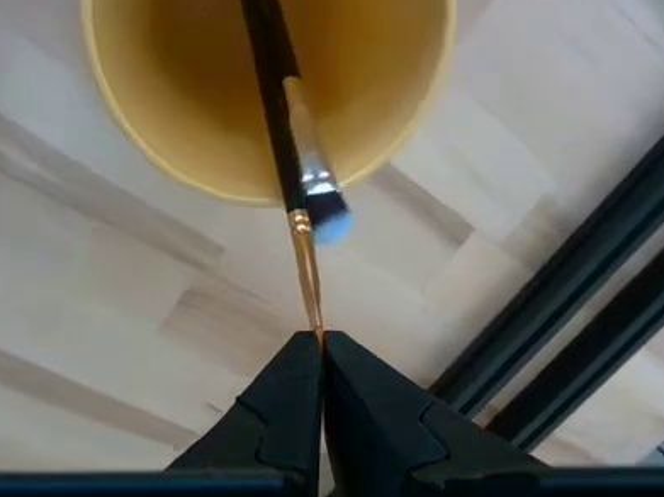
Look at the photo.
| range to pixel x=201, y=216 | 0.247m |
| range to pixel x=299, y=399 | 0.075m |
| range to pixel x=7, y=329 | 0.245m |
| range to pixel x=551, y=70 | 0.260m |
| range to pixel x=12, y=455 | 0.274m |
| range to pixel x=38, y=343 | 0.252m |
